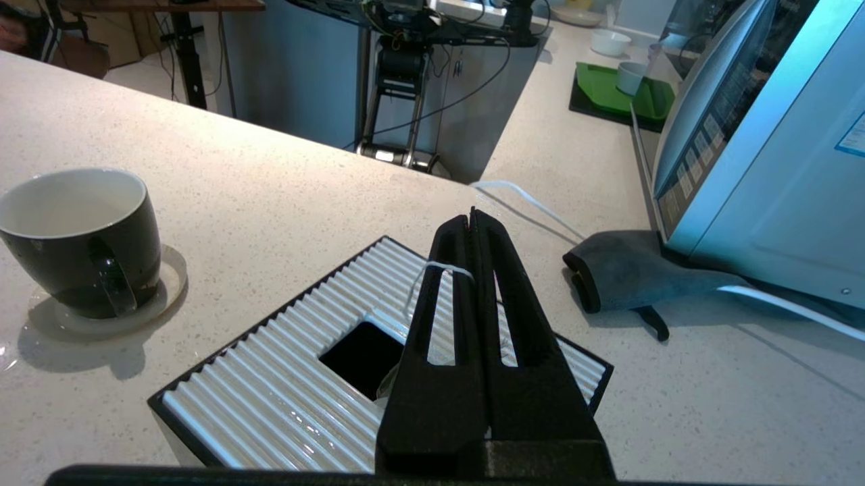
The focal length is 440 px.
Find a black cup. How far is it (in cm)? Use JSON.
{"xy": [79, 235], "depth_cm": 28.3}
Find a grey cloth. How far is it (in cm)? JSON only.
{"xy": [626, 279], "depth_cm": 42.6}
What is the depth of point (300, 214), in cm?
48.3
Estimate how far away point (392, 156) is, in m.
1.29
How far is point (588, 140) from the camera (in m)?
0.75
